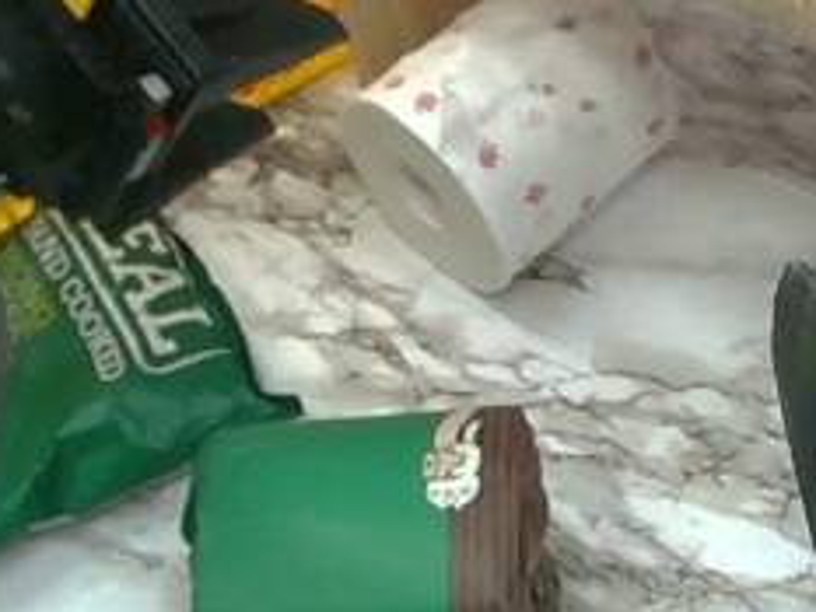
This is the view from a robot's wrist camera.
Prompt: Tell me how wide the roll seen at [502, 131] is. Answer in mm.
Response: Approximately 102 millimeters

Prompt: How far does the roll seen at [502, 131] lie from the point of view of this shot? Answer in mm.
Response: Approximately 576 millimeters

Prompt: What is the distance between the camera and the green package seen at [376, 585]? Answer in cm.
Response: Approximately 44.1 centimeters

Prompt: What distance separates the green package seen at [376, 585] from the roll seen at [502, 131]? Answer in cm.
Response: Approximately 20.3 centimeters

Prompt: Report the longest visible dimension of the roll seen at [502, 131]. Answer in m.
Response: Approximately 0.151 meters

